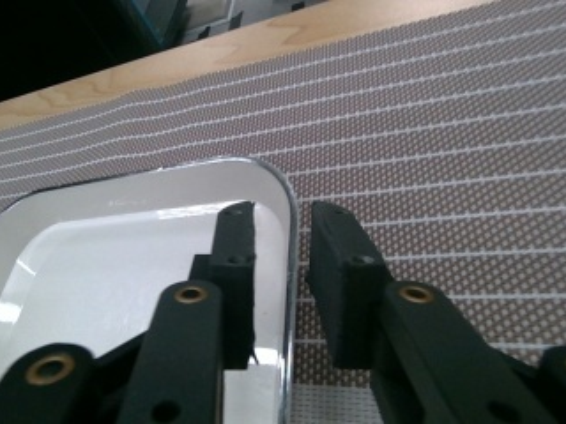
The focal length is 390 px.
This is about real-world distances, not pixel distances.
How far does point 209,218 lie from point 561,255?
0.113 meters

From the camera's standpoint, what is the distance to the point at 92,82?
9.72 inches

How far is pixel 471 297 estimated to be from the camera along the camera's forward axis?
0.360ft

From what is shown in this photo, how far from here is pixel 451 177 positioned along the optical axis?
0.131 meters

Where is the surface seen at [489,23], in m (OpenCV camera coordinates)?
(0.083, -0.076, 0.161)

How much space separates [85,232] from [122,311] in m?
0.050

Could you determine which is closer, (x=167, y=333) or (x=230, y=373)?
(x=167, y=333)

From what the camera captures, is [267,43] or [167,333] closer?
[167,333]

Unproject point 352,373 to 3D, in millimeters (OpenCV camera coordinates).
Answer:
(19, 45, 108)

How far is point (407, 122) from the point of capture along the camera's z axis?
0.486 feet

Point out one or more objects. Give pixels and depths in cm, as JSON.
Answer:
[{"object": "tray", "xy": [124, 257], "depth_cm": 15.6}]

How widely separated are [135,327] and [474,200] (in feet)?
0.390

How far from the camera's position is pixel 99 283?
15.3 centimetres

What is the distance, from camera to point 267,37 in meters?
0.207

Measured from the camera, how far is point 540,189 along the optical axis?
0.120 m

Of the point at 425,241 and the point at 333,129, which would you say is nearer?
the point at 425,241

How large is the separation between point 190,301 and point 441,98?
0.126m

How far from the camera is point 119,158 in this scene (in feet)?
0.634
